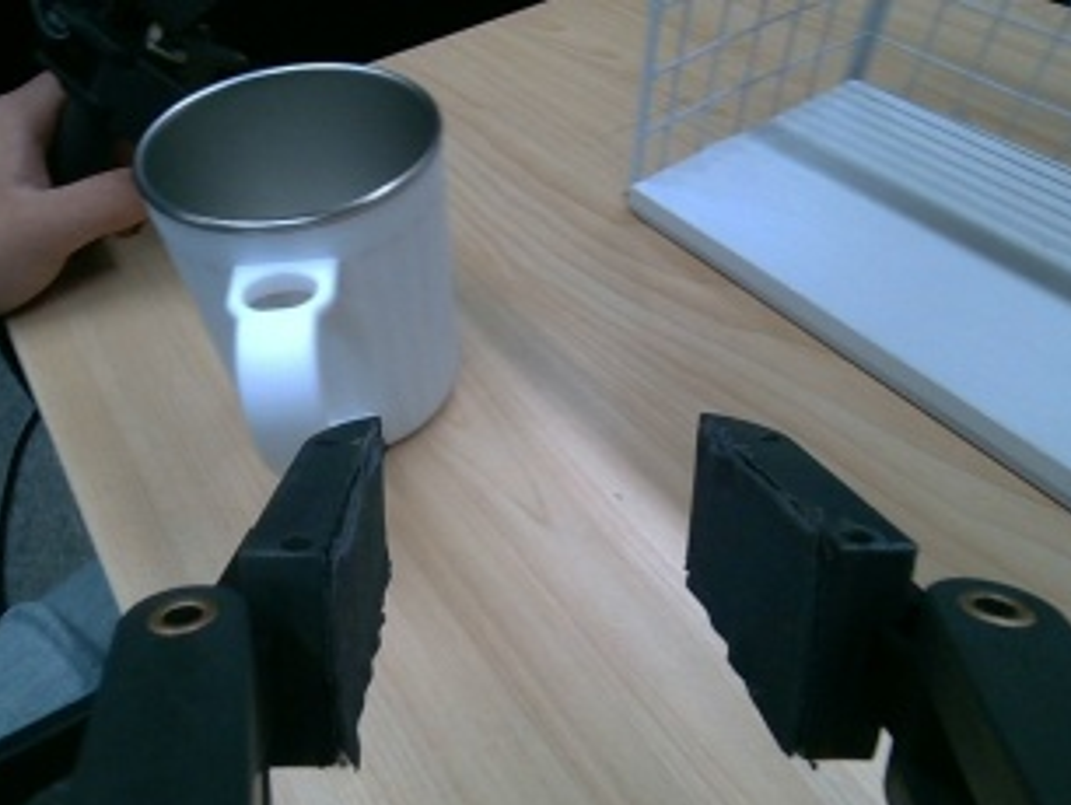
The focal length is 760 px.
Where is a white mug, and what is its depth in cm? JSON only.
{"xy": [288, 162], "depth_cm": 22.5}
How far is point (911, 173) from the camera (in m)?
0.333
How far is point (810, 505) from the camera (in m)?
0.076
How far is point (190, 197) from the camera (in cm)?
20.9
